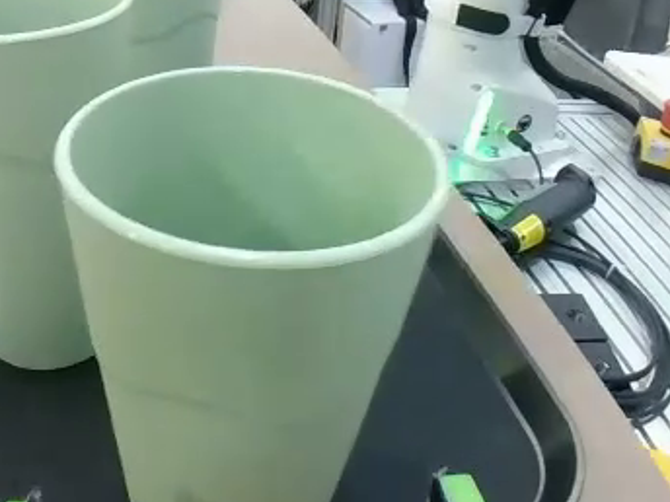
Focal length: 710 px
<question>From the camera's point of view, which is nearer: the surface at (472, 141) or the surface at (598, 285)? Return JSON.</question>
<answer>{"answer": "surface at (598, 285)"}</answer>
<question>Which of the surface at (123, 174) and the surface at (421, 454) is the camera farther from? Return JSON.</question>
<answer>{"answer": "surface at (421, 454)"}</answer>
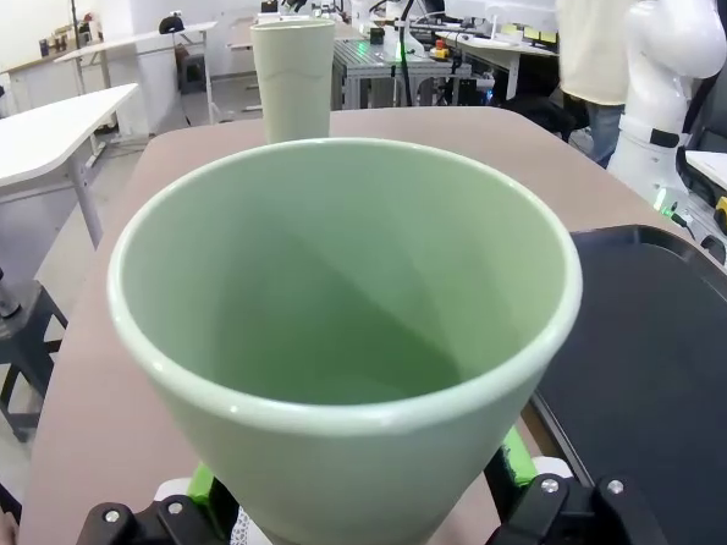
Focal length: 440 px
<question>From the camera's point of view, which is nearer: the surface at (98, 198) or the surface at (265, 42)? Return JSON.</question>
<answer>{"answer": "surface at (265, 42)"}</answer>
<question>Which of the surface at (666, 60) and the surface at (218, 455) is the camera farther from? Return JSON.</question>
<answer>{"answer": "surface at (666, 60)"}</answer>
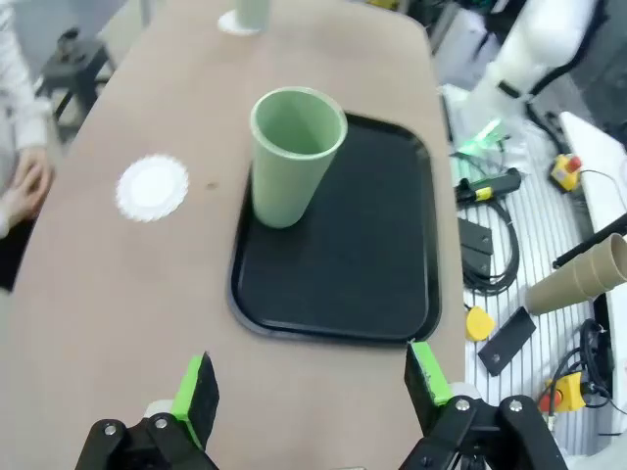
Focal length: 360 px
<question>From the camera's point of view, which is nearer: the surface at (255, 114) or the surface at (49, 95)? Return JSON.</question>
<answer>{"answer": "surface at (255, 114)"}</answer>
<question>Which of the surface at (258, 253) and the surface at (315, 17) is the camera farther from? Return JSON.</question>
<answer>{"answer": "surface at (315, 17)"}</answer>
